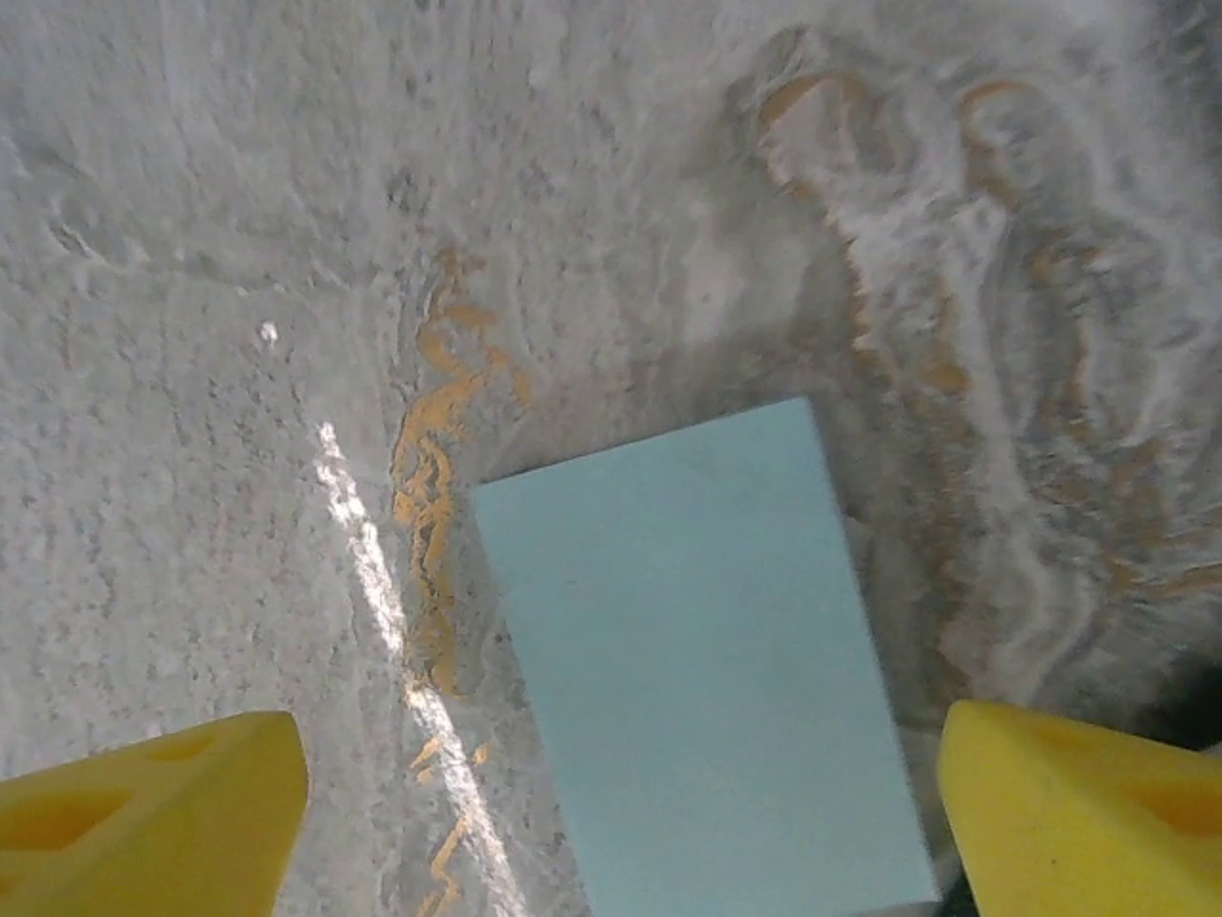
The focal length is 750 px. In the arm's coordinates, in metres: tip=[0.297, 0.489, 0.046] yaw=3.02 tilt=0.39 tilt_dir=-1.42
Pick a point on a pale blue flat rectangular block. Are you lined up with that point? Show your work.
Pale blue flat rectangular block: pixel (697, 669)
Where the gripper would land: (637, 678)
Error right in the picture ≈ 0.010 m
Error up in the picture ≈ 0.001 m
Picture right, in the arm's axes = (cos(yaw), sin(yaw)) = (cos(3.02), sin(3.02)) = (-0.993, 0.121)
Picture up, in the arm's axes = (-sin(yaw), cos(yaw)) = (-0.121, -0.993)
Move = error right · picture right + error up · picture up = 0.010 · (-0.993, 0.121) + 0.001 · (-0.121, -0.993) = (-0.010, 0.000) m
New position = tip + move = (0.297, 0.489) + (-0.010, 0.000) = (0.287, 0.489) m
Distance to move = √((-0.010)² + 0.000²) = 0.010 m
Lined up (within 0.02 m)? 0.010 < 0.02, so yes
